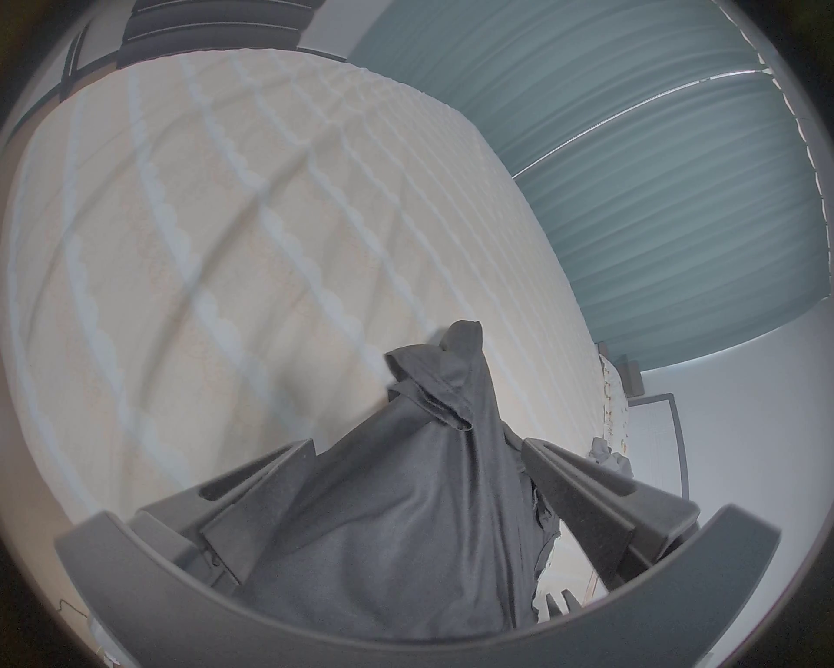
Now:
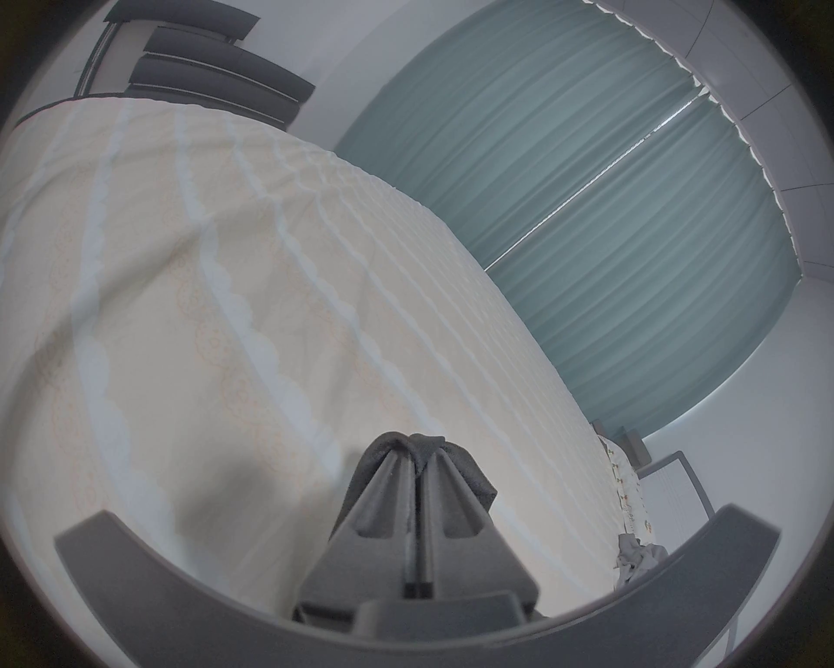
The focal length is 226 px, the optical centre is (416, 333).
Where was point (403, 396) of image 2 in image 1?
[427, 248]
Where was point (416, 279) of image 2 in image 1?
[439, 180]
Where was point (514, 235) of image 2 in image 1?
[546, 145]
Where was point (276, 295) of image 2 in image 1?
[355, 186]
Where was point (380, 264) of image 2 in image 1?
[412, 167]
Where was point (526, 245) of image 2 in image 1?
[557, 156]
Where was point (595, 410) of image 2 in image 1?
[602, 332]
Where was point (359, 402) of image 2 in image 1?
[403, 245]
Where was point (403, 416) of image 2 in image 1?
[426, 258]
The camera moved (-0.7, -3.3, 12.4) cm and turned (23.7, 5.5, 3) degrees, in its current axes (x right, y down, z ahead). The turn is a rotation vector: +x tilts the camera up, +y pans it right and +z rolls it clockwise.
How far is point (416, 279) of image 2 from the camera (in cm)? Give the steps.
Match in image 1: (439, 180)
Lens distortion: too large to triangulate
Depth by eye ≈ 31.0 cm
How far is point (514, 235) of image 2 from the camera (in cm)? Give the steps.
Match in image 1: (546, 145)
Lens distortion: too large to triangulate
Depth by eye ≈ 123.5 cm
